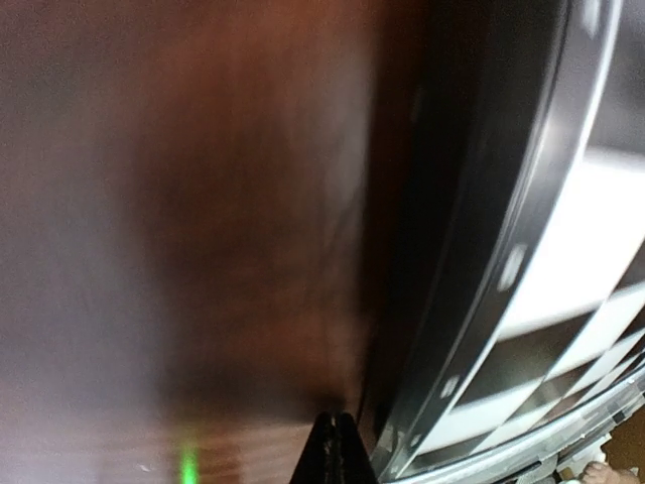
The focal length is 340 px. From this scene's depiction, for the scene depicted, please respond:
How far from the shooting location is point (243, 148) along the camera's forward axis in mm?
42

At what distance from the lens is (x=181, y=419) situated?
3.25 inches

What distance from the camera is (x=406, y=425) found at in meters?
0.073

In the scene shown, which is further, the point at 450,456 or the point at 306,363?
the point at 450,456

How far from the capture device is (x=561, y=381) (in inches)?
3.54

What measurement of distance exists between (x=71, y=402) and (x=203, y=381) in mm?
44

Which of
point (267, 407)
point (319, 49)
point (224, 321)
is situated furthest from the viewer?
point (267, 407)

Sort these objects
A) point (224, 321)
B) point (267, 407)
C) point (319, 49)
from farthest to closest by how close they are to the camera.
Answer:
point (267, 407) > point (224, 321) > point (319, 49)

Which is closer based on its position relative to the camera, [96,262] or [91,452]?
[96,262]

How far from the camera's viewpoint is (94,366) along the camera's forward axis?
0.062 meters

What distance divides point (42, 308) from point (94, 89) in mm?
44

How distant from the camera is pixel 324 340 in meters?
0.070

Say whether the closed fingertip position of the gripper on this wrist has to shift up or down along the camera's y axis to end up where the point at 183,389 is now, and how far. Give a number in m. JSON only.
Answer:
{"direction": "up", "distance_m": 0.019}

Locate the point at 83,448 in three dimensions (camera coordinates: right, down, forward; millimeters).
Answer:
(-92, 73, 89)

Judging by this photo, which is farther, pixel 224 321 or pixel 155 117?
pixel 224 321

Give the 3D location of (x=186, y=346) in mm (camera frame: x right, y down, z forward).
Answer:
(-29, 19, 63)

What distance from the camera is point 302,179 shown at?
46mm

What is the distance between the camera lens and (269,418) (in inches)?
3.55

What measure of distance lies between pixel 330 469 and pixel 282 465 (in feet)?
0.234

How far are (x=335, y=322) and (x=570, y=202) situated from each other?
0.048 meters

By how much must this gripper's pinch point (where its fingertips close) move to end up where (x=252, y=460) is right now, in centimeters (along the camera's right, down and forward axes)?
(-3.1, 2.8, 1.9)

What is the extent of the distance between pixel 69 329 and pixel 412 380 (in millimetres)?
71

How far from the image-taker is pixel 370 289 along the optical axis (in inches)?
2.50

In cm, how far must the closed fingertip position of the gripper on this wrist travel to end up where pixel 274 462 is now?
4.7

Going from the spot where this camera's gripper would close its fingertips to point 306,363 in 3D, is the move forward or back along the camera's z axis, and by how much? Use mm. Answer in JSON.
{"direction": "back", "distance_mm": 18}

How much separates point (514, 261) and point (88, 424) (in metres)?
0.119

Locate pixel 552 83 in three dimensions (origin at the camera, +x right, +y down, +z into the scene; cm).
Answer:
(2.3, -1.8, 2.7)
